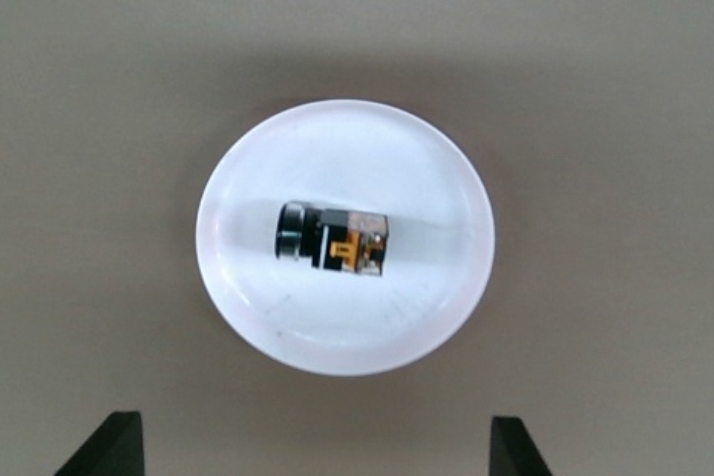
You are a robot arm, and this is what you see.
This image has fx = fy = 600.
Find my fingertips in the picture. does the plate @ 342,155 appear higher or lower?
Higher
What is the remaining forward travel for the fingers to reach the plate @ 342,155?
About 21 cm
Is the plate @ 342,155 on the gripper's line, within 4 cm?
No
